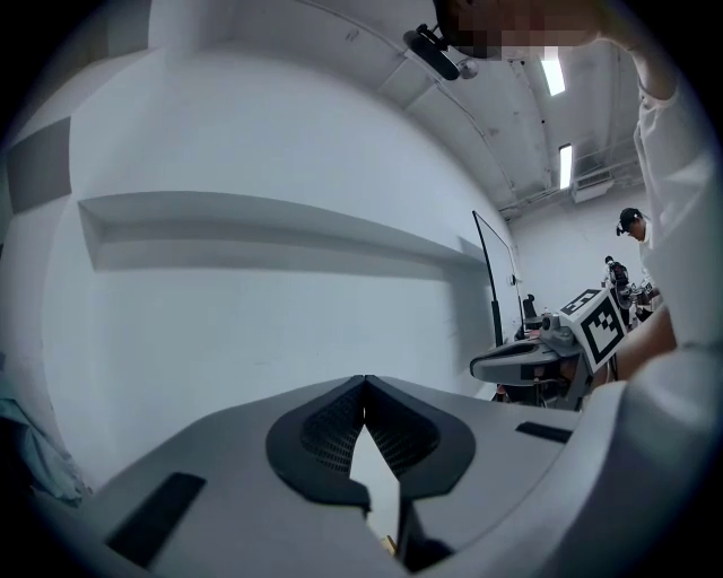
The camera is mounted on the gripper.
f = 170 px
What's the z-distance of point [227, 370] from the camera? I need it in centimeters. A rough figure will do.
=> 38
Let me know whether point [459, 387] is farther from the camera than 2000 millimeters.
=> No
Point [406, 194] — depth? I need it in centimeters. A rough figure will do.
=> 78
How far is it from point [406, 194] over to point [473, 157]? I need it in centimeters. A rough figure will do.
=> 242
